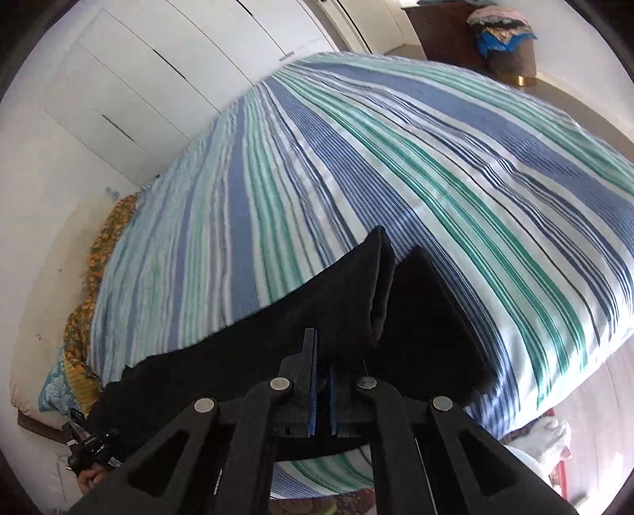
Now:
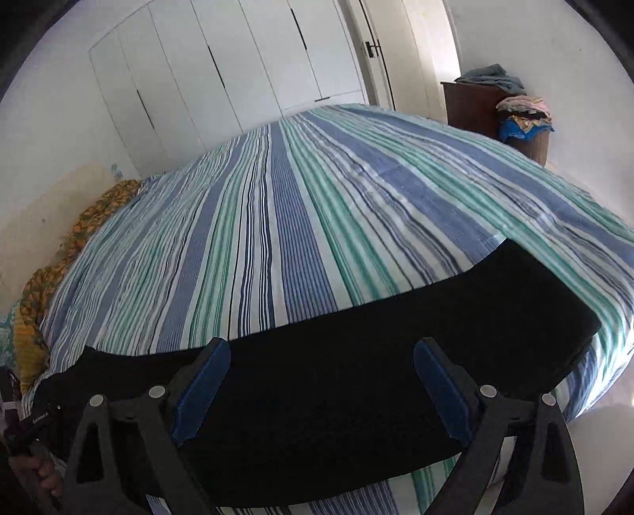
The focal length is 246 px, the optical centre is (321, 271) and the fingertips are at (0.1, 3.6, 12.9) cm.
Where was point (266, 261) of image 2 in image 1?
[222, 272]
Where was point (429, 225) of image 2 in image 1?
[345, 208]
